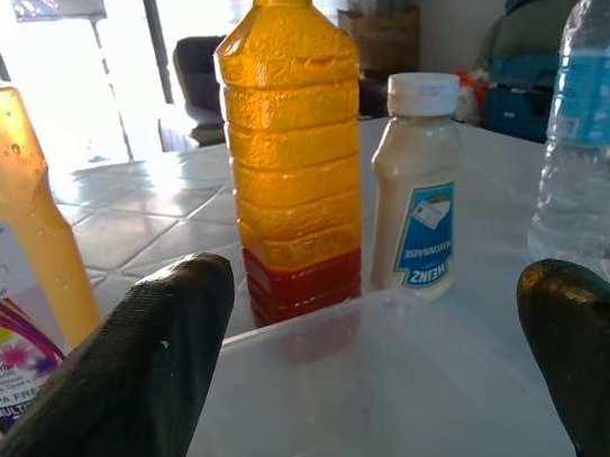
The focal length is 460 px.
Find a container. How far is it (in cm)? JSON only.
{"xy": [288, 63], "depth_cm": 19.2}
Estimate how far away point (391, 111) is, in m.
0.262
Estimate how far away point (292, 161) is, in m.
0.210
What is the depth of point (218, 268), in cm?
9.2
